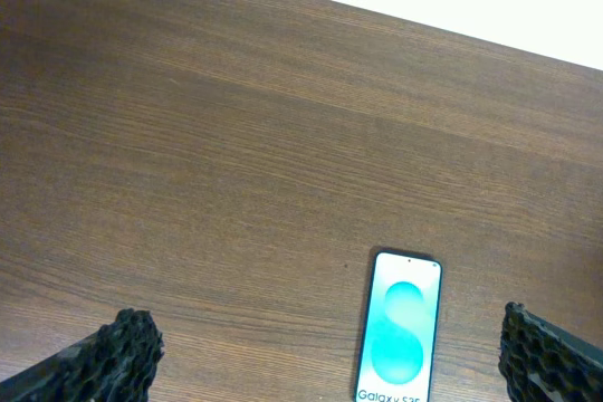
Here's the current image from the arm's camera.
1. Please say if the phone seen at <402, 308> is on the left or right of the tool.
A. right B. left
A
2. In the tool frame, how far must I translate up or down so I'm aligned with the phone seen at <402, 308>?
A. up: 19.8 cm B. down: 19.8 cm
B
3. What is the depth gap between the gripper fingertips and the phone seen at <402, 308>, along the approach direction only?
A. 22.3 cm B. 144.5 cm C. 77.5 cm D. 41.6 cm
A
